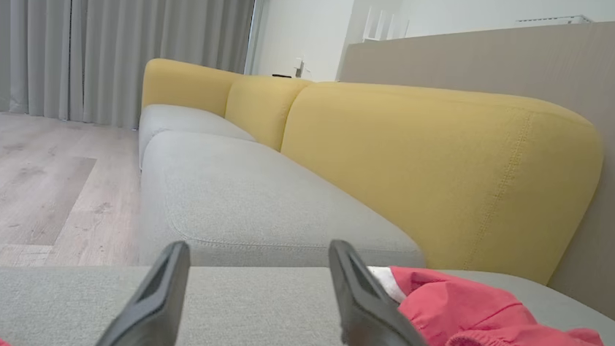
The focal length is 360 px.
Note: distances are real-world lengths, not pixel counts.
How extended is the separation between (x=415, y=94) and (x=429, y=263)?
471 mm

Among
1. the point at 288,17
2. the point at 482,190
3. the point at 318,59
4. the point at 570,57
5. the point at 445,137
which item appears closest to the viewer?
the point at 482,190

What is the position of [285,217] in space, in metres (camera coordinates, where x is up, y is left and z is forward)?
(-0.087, 0.043, 0.696)

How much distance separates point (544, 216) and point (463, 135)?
23.2cm

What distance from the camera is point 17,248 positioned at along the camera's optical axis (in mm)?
929

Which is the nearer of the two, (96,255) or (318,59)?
(96,255)

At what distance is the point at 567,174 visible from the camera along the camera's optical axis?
2.558 feet

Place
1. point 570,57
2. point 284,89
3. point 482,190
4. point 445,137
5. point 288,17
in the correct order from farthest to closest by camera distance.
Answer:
point 288,17
point 284,89
point 570,57
point 445,137
point 482,190

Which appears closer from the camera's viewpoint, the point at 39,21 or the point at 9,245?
the point at 9,245

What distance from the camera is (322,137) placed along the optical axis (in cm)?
137.2

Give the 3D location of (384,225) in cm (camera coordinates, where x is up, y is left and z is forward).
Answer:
(-12.1, -17.4, 83.8)

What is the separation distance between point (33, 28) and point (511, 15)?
3251mm

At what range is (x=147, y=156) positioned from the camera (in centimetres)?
120.2

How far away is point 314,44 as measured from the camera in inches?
88.57

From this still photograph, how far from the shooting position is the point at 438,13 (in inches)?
70.45

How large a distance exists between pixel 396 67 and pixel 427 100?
25.30 inches

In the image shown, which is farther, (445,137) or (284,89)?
(284,89)

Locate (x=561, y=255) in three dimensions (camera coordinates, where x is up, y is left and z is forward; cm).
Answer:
(-19.0, -57.5, 86.5)

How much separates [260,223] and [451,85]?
0.937 metres

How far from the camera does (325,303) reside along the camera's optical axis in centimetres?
36.9

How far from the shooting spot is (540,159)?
2.440 feet

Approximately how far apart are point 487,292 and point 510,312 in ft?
0.076

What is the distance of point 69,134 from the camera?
8.002 feet
